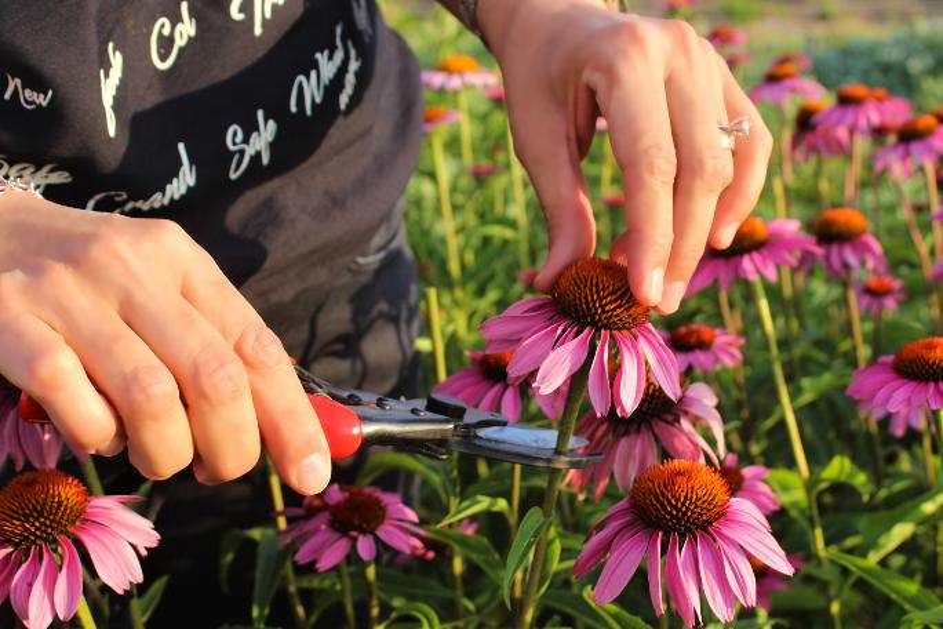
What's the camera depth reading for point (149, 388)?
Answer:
0.516 meters
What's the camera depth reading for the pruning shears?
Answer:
0.628 meters
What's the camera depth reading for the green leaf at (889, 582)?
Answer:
0.696 meters
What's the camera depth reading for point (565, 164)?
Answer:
0.675 meters
